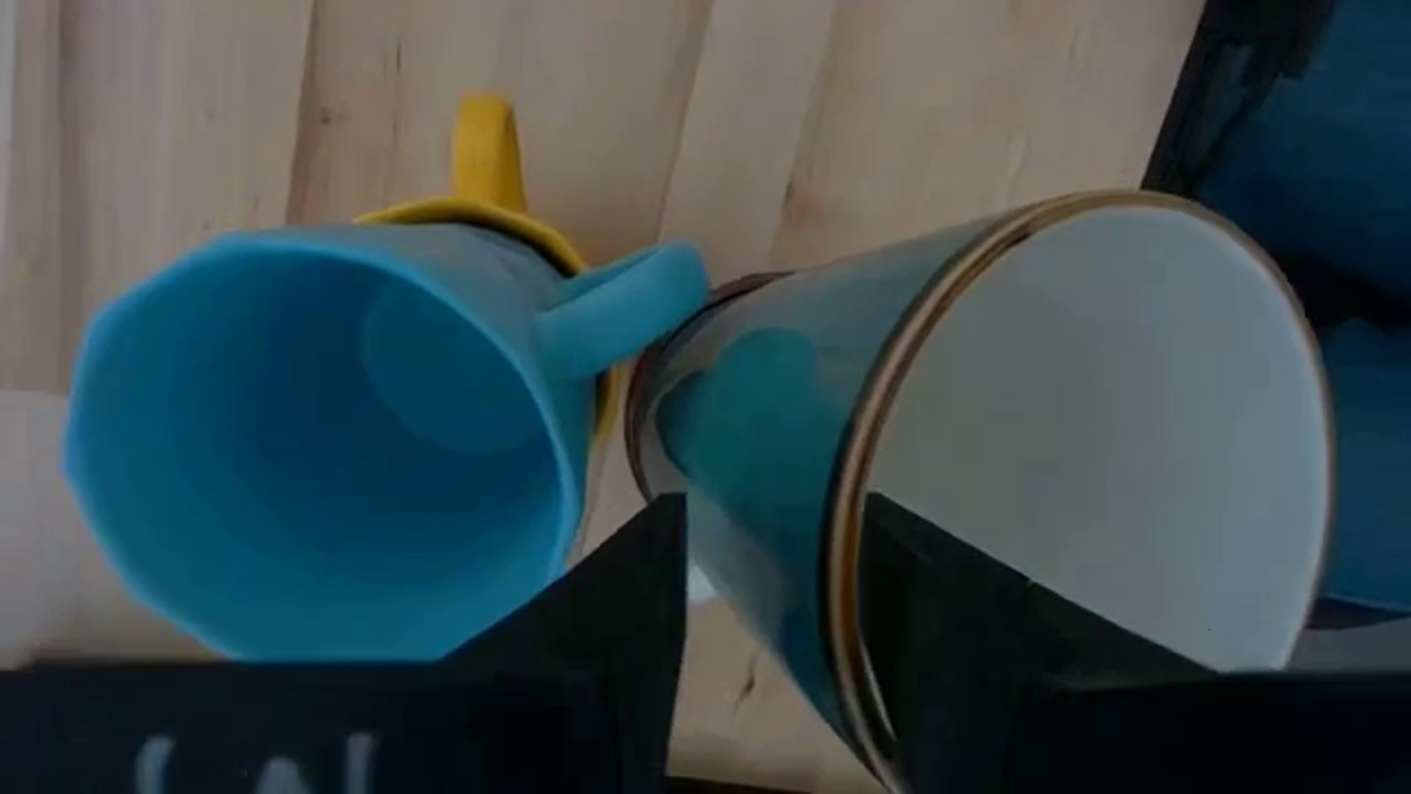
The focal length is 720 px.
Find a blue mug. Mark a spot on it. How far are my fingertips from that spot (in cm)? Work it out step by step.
Where the fingertips would meet: at (777, 530), depth ≈ 11.0 cm
Blue mug: at (336, 398), depth ≈ 18.5 cm
Forward = object depth - fingertip depth = 18.5 - 11.0 = 7.5 cm
Right of the fingertips ≈ -10.8 cm
Down from the fingertips ≈ -2.1 cm
Straight-line distance = sqrt(forward^2 + right^2 + down^2) = sqrt(7.5^2 + (-10.8)^2 + (-2.1)^2) = 13.3 cm
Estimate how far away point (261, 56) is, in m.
0.256
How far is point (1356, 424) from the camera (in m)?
0.465
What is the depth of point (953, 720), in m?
0.071
